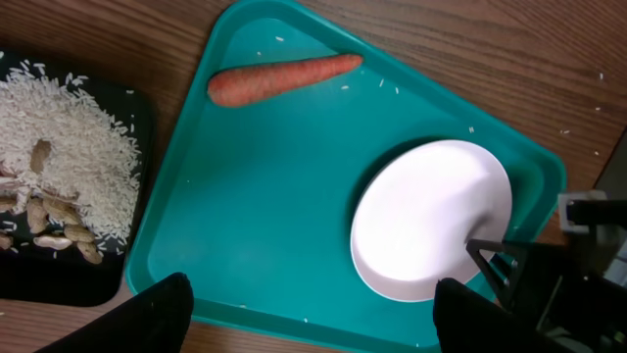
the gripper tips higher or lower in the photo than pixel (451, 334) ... Higher
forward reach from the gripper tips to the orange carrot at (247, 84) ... 0.177 m
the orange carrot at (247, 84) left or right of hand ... Left
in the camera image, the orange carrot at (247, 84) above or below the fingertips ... Above
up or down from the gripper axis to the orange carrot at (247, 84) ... Up
